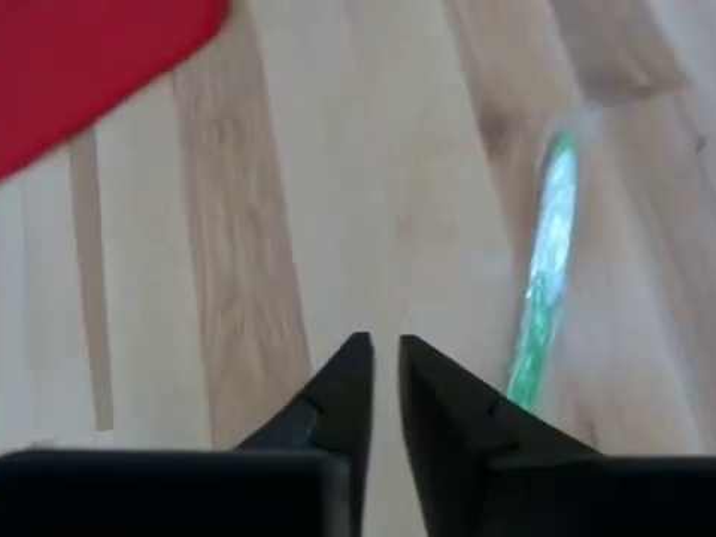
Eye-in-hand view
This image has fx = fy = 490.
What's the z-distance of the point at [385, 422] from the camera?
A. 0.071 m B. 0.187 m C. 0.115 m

B

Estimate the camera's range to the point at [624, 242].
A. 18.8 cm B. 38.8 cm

A

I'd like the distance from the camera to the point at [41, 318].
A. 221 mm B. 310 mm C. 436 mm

A

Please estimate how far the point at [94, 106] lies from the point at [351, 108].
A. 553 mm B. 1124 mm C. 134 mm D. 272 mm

C

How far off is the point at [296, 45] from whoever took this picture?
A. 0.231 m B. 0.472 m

A

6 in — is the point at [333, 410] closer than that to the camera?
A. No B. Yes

B

